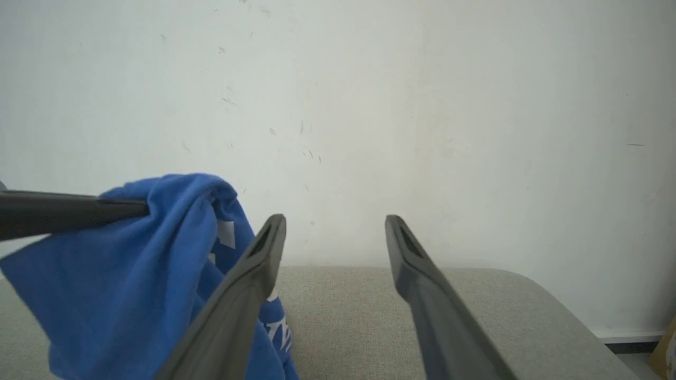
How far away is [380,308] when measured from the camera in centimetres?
38.6

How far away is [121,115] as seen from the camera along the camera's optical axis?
56.6 centimetres

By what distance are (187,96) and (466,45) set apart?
1.830 ft

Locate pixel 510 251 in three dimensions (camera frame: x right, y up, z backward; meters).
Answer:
(0.400, -0.143, -0.584)

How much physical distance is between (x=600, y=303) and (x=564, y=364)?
49.5cm

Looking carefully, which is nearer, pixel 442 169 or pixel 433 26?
pixel 433 26

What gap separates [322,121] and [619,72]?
56.6 centimetres

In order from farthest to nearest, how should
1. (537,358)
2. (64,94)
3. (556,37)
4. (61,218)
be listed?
(64,94) > (556,37) > (537,358) > (61,218)

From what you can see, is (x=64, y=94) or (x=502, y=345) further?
(x=64, y=94)

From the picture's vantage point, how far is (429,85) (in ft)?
1.619

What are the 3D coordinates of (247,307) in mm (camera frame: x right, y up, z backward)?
(-25, -35, -76)

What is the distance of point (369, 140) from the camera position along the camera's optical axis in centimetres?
53.5

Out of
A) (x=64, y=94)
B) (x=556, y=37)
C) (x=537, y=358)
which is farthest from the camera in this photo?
(x=64, y=94)

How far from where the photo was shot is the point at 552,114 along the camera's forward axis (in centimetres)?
48.7

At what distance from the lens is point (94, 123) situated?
22.71 inches

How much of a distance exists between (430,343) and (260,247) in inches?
2.43

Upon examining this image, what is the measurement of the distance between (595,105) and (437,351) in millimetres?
659

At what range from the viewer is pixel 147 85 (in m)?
0.540

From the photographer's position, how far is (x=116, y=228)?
0.481 feet

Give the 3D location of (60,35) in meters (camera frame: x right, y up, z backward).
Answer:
(-0.581, 0.327, -0.517)

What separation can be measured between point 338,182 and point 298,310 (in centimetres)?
27.5

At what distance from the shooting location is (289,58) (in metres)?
0.501

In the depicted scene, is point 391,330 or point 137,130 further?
point 137,130
